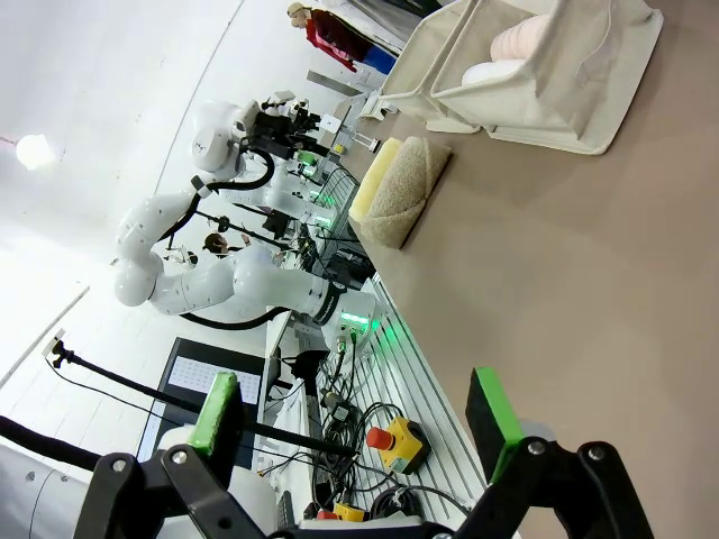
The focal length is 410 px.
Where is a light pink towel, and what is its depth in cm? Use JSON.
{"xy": [518, 42], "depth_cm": 46.8}
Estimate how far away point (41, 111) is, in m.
3.580
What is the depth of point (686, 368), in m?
0.214
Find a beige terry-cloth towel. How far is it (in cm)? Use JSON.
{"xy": [416, 168], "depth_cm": 69.6}
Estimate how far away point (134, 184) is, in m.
4.302
